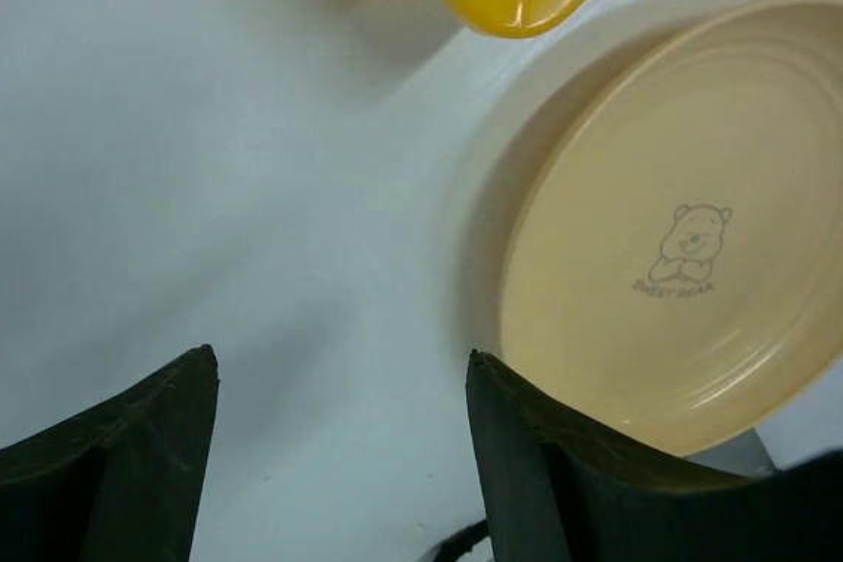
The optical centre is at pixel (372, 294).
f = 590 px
Relative to the gripper's fingertips, what are the x, y and z of the little bear drawing? Camera axes x right, y down, z forward; units inches.
5.7, -1.6, 4.0

